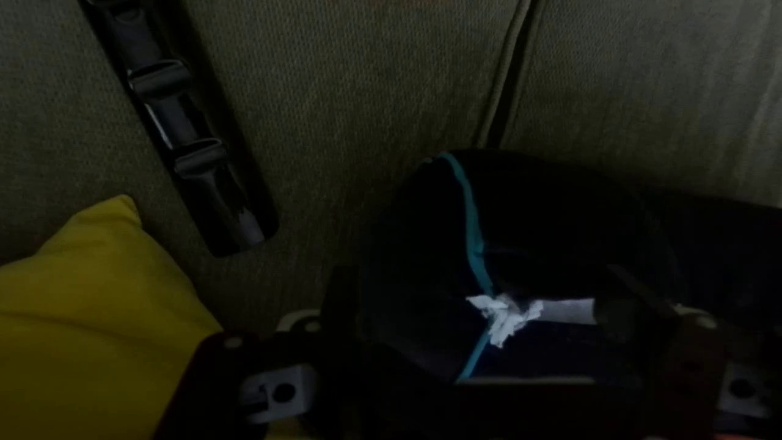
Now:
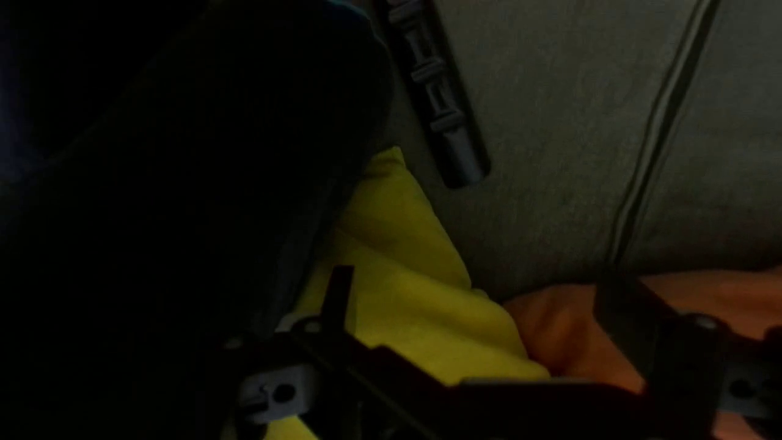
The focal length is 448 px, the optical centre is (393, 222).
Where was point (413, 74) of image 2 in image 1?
[135, 81]
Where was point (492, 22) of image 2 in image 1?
[266, 18]
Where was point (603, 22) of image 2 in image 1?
[411, 37]
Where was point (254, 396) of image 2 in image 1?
on the gripper
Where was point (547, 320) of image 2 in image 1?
hidden
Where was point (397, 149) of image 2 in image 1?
[126, 199]
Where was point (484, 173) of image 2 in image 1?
[268, 231]
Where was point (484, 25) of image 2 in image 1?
[254, 21]
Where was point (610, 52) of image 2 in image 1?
[421, 76]
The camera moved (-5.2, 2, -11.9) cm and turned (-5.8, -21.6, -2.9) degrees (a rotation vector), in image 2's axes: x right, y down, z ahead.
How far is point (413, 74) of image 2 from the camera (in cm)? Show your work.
In image 1: (135, 81)
Lens distortion: small
With the camera's turn undone = (135, 81) rotated by (5.8, 21.6, 2.9) degrees = (330, 42)
Parallax in x = 330 - 413 = -83 px
Pixels from centre = 330 - 393 = -63 px
Depth = (focal length × move right - pixels from centre × move ahead) / parallax = (448 × (-5.2) - (-63) × (-11.9)) / (-83) = (-2329.6 - 749.7) / (-83) = -3079.3 / (-83) = 37.1 cm
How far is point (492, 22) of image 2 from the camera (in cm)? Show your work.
In image 1: (266, 18)
Lens distortion: small
With the camera's turn undone = (266, 18) rotated by (5.8, 21.6, 2.9) degrees = (448, -35)
Parallax in y = -35 - 22 = -57 px
Pixels from centre = -35 - 222 = -257 px
Depth = (focal length × move down - pixels from centre × move ahead) / parallax = (448 × 2 - (-257) × (-11.9)) / (-57) = (896 - 3058.3) / (-57) = -2162.3 / (-57) = 37.9 cm
